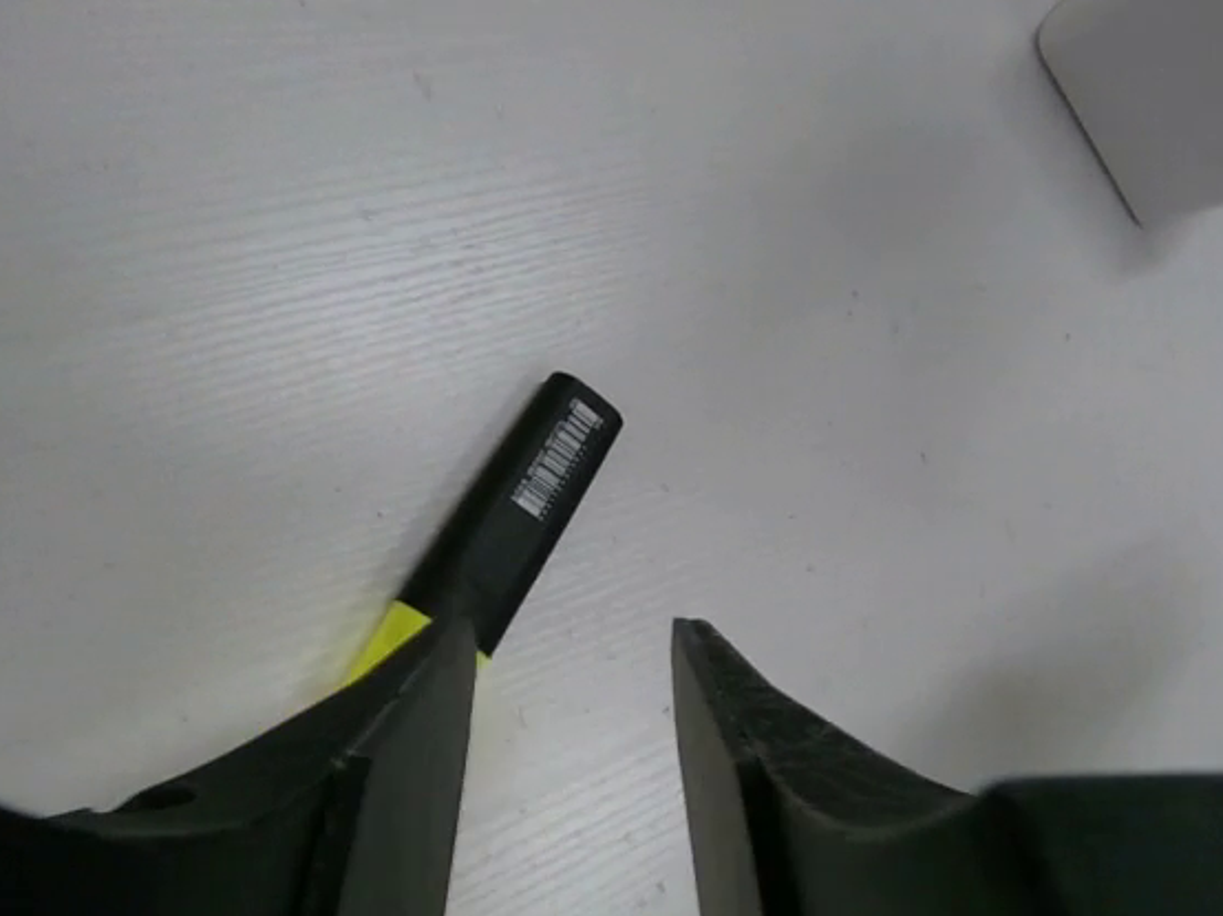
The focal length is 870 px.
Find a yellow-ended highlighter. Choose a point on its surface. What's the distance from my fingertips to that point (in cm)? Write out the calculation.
Where the fingertips would meet: pixel (570, 634), depth ≈ 14.9 cm
Yellow-ended highlighter: pixel (497, 539), depth ≈ 21.2 cm
Forward = object depth - fingertip depth = 21.2 - 14.9 = 6.3 cm
Right of the fingertips ≈ -2.0 cm
Down from the fingertips ≈ -1.6 cm
Distance = sqrt(forward^2 + right^2 + down^2) = sqrt(6.3^2 + (-2.0)^2 + (-1.6)^2) = 6.8 cm
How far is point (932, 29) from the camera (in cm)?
29.3
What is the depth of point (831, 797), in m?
0.071
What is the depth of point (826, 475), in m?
0.272
